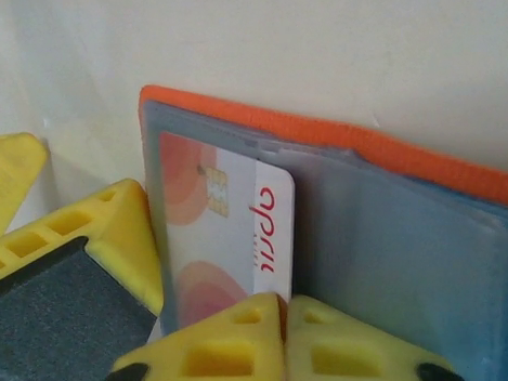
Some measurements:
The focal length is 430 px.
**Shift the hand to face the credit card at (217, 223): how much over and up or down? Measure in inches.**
left 0.7, then up 0.4

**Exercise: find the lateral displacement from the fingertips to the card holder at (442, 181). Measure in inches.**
right 1.0

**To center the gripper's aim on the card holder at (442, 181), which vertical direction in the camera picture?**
up

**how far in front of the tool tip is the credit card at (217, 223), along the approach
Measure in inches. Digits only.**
0.8

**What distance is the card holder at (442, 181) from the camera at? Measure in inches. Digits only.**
2.8

